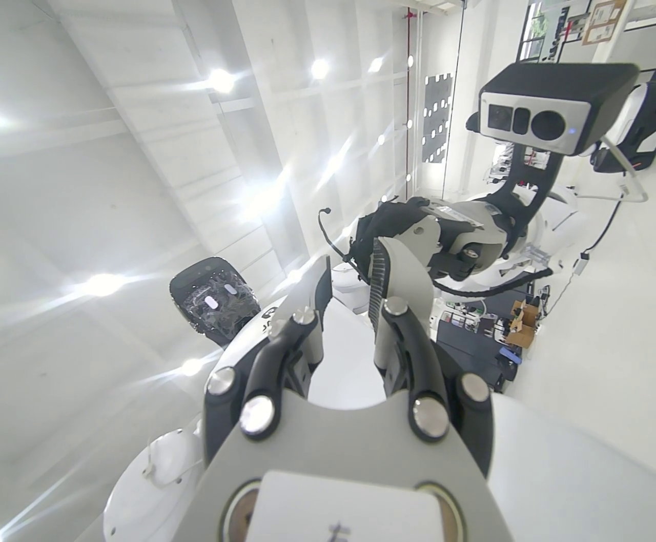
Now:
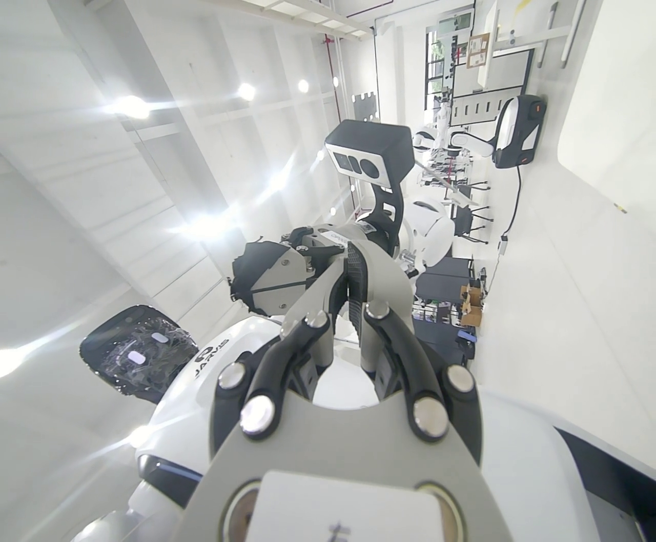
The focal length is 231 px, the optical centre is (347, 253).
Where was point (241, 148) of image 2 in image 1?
[306, 126]
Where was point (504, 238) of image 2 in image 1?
[585, 256]
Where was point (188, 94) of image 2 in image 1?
[267, 70]
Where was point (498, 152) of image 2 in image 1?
[602, 152]
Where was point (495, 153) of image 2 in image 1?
[597, 153]
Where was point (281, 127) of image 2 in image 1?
[347, 107]
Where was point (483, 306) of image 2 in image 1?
[537, 327]
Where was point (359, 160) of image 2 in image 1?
[534, 113]
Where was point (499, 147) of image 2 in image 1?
[604, 145]
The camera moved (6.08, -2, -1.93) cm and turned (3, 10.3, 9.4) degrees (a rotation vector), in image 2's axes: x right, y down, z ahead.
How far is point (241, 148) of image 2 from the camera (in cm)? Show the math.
Match in image 1: (306, 126)
Lens distortion: small
Without the rotation = (306, 126) rotated by (-3, -10.3, -9.4) degrees = (243, 147)
Parallax in x = 243 - 241 = 2 px, too small to triangulate
Depth by eye ~ 489.9 cm
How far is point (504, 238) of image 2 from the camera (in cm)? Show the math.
Match in image 1: (585, 256)
Lens distortion: small
Without the rotation = (585, 256) rotated by (-3, -10.3, -9.4) degrees = (511, 237)
Parallax in x = 511 - 504 = 7 px, too small to triangulate
Depth by eye ~ 307.6 cm
